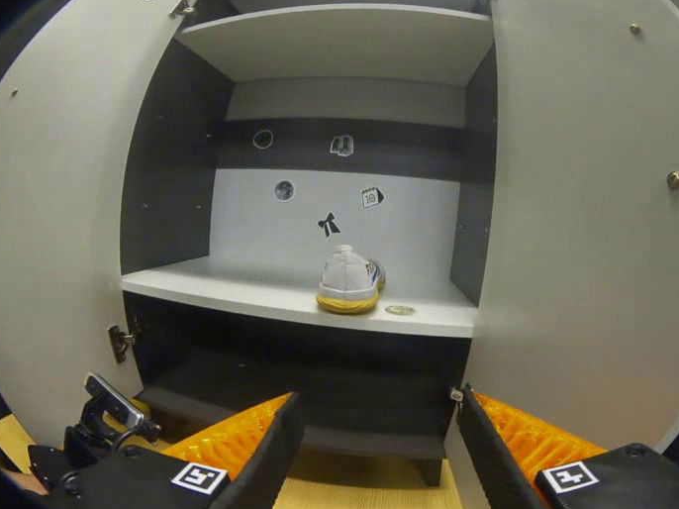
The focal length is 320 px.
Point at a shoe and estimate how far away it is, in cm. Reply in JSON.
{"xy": [352, 281], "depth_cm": 32.2}
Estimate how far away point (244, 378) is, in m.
0.454
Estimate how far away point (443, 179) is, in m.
0.562
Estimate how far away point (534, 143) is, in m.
0.223
